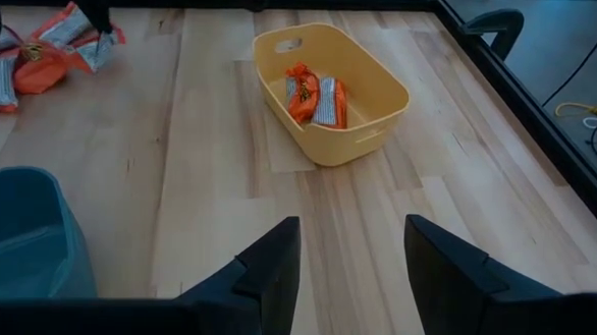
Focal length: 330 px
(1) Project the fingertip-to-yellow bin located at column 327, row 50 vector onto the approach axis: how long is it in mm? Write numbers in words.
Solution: two hundred eighty-eight millimetres
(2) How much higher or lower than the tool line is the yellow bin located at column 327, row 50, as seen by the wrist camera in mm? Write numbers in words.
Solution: fifty-four millimetres up
